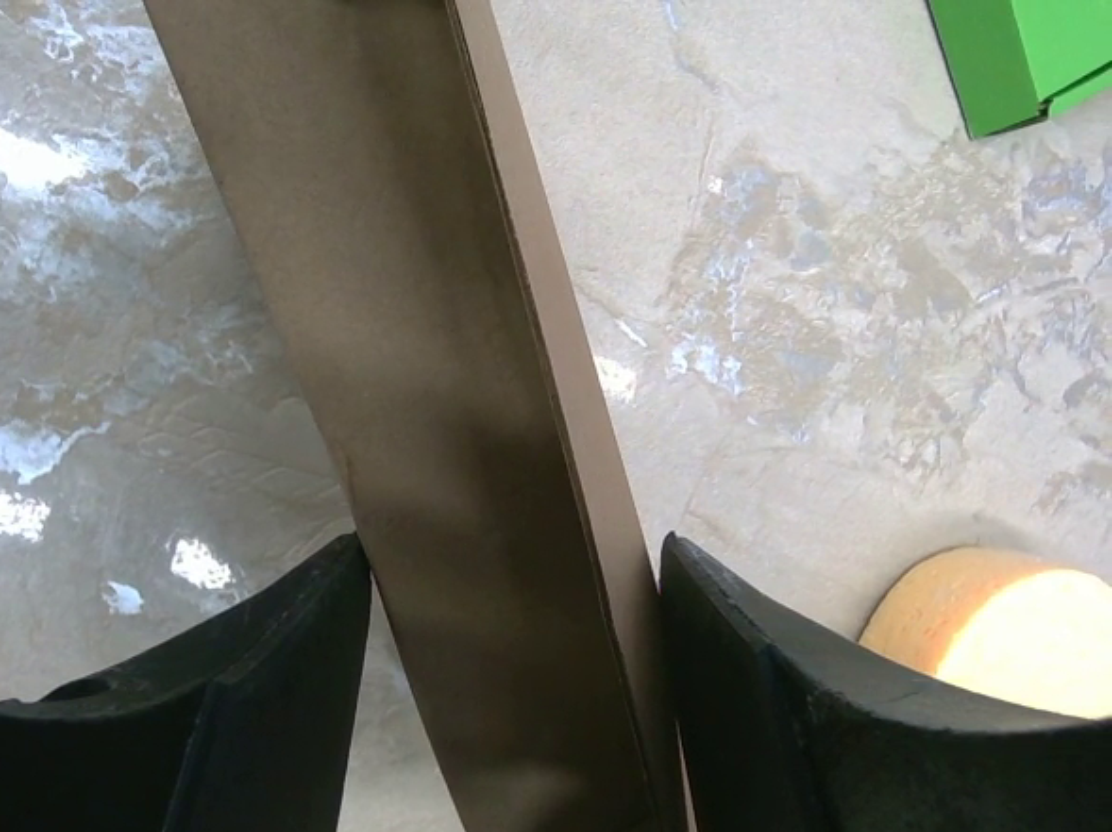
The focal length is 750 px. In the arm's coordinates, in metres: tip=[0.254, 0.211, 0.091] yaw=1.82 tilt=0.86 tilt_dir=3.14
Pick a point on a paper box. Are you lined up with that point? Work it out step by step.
Paper box: pixel (1026, 57)
Where the gripper would land if it went straight down: (515, 553)
Gap right in the picture ≈ 0.187 m
Gap up in the picture ≈ 0.144 m
Picture right, in the arm's axes = (cos(yaw), sin(yaw)) = (cos(1.82), sin(1.82)) = (-0.247, 0.969)
Picture up, in the arm's axes = (-sin(yaw), cos(yaw)) = (-0.969, -0.247)
Move = gap right * picture right + gap up * picture up = 0.187 * (-0.247, 0.969) + 0.144 * (-0.969, -0.247) = (-0.186, 0.146) m
New position = tip + move = (0.254, 0.211) + (-0.186, 0.146) = (0.068, 0.357) m
Distance to move = sqrt((-0.186)^2 + 0.146^2) = 0.236 m
Lined up (within 0.02 m)? 0.236 >= 0.02, so no
